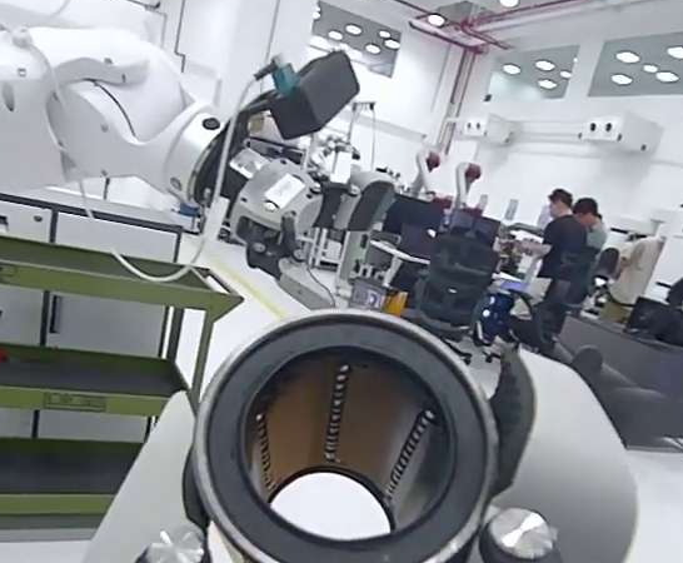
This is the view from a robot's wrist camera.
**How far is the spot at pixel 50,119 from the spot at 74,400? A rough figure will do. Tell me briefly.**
Close to 1.2 meters.

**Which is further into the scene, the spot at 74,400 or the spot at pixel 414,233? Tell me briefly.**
It would be the spot at pixel 414,233.

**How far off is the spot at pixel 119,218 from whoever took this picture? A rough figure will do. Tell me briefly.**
Maybe 1.7 meters.

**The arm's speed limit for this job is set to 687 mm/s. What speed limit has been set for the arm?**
687 mm/s

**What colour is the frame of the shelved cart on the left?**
Olive green

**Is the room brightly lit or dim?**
Brightly lit

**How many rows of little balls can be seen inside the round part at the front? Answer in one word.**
Three

